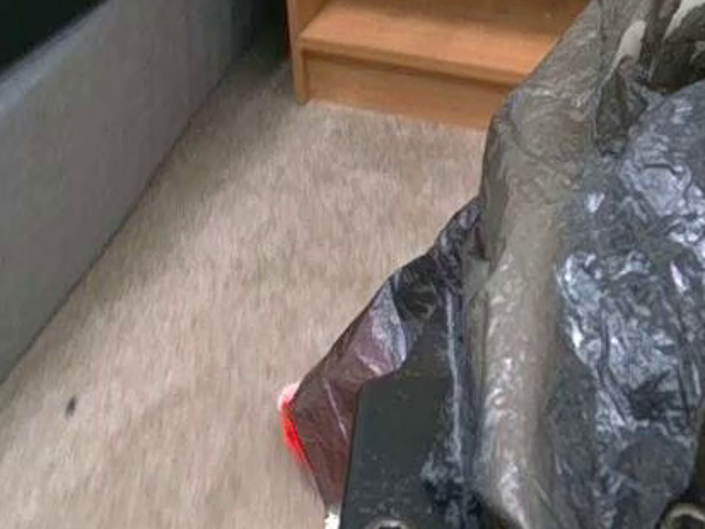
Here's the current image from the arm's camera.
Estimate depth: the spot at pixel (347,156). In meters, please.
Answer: Approx. 0.961 m
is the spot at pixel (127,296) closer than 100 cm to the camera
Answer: Yes
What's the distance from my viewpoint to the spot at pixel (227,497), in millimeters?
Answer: Approx. 654 mm
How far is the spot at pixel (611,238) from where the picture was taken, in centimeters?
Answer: Approx. 12.3 cm
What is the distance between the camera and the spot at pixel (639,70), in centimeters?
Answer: Approx. 13.8 cm
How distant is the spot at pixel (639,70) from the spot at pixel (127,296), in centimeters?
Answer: Approx. 73.1 cm
